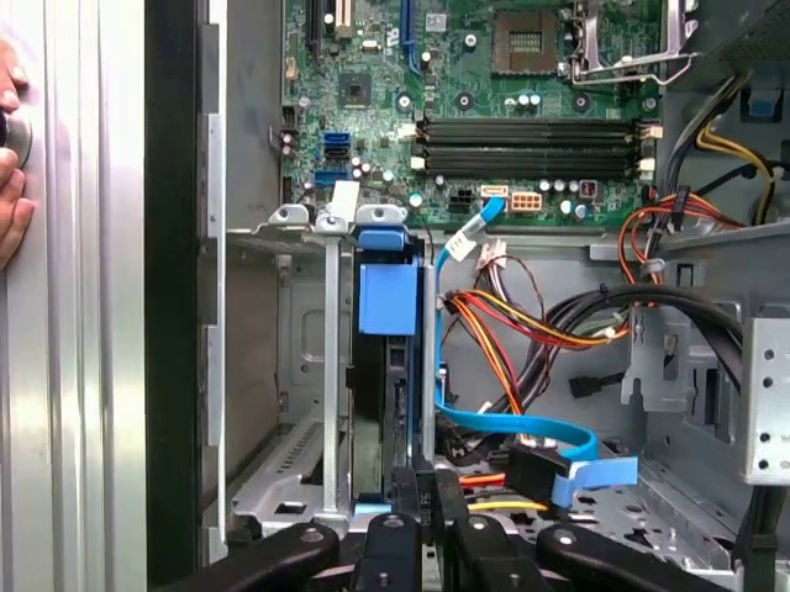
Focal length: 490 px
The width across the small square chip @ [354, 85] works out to 20 mm.
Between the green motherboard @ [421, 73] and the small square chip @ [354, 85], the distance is 44 mm.
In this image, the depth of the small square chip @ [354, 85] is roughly 318 mm.
